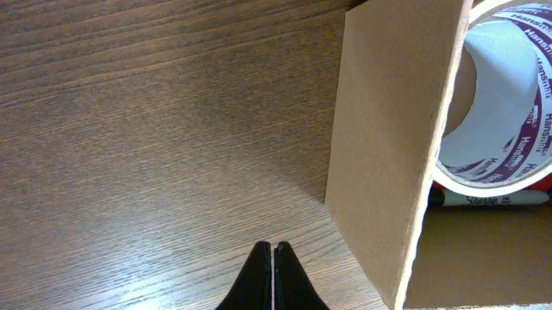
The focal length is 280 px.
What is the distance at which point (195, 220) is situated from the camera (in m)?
0.204

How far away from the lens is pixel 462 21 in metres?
0.084

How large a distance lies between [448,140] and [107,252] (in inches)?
10.23

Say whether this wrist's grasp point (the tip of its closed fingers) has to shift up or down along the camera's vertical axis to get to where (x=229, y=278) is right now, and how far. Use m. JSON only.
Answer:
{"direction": "down", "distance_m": 0.064}

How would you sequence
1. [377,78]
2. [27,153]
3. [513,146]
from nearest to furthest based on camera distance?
[377,78] → [513,146] → [27,153]

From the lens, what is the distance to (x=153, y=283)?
21.6 centimetres

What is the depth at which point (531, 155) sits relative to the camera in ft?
0.473

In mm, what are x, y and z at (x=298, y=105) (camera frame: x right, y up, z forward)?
(15, 34, 188)

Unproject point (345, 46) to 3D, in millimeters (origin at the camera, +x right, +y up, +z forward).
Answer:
(43, 69, 175)

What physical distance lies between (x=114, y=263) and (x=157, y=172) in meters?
0.081

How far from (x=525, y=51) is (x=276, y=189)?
0.569 feet

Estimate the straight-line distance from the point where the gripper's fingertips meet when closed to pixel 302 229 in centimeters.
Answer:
12.4

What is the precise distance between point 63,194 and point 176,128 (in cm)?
9.1

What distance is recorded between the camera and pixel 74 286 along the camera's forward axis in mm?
210

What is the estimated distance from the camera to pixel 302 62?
18.0 cm

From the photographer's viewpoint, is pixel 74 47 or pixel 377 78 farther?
pixel 74 47

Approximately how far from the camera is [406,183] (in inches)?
4.29

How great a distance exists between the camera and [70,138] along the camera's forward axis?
0.179 metres

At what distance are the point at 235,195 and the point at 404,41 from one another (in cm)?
14.3

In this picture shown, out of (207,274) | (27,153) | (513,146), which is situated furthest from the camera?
(207,274)

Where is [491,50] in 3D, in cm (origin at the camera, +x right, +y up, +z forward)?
(13.7, 6.7, 17.7)

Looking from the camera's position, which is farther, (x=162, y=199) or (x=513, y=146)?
(x=162, y=199)

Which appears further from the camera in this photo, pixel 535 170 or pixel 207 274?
pixel 207 274

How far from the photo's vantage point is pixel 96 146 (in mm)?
182

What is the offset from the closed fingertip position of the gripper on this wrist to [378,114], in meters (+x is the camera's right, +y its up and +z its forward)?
(0.049, 0.053, 0.036)

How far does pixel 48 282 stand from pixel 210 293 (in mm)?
119

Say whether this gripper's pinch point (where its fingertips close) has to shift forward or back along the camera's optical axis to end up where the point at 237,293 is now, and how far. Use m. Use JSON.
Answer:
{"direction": "back", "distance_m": 0.035}
